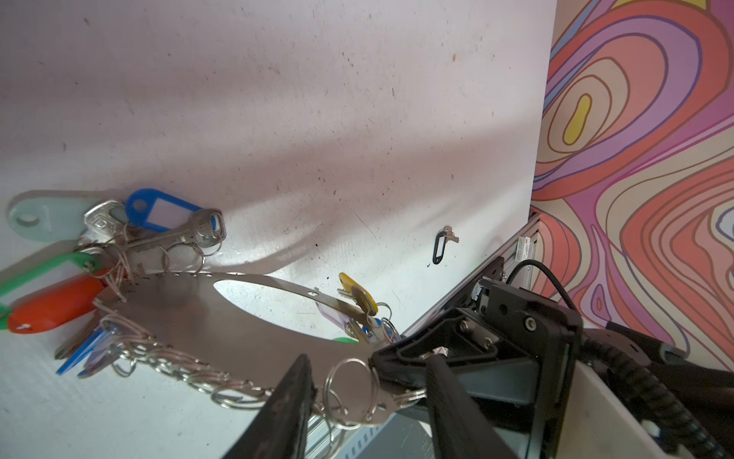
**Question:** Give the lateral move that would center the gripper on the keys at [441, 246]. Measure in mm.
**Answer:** Right: 110 millimetres.

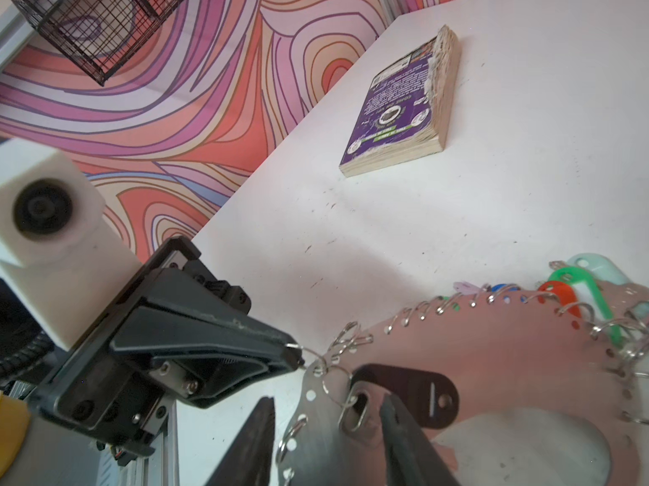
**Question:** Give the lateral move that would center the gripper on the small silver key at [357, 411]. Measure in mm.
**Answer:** Right: 15 millimetres.

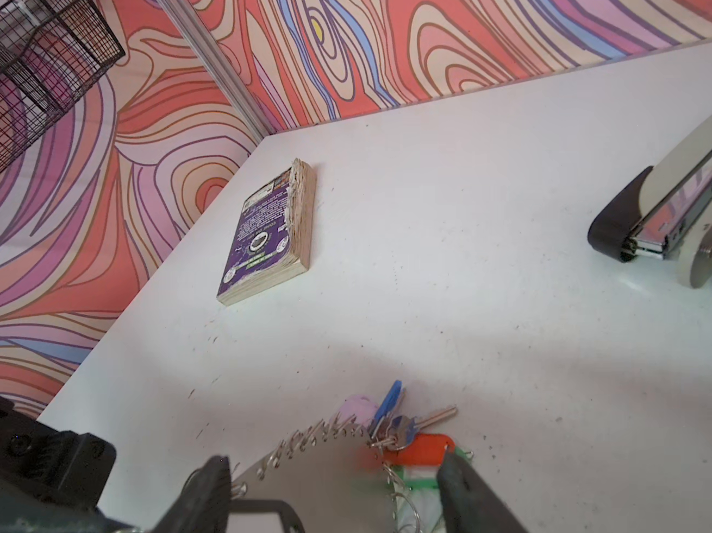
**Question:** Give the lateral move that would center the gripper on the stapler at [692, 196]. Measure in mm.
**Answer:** Right: 225 millimetres.

